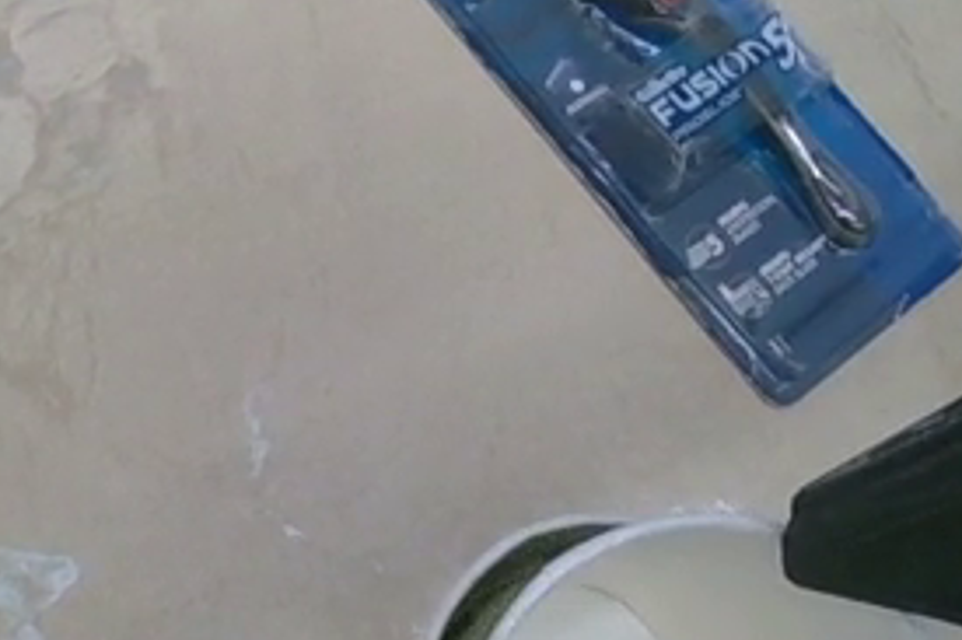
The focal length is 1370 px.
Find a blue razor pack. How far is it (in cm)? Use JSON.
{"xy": [673, 85], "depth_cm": 44.6}
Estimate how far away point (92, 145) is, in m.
0.44
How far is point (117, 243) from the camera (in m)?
0.43
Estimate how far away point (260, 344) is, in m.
0.43
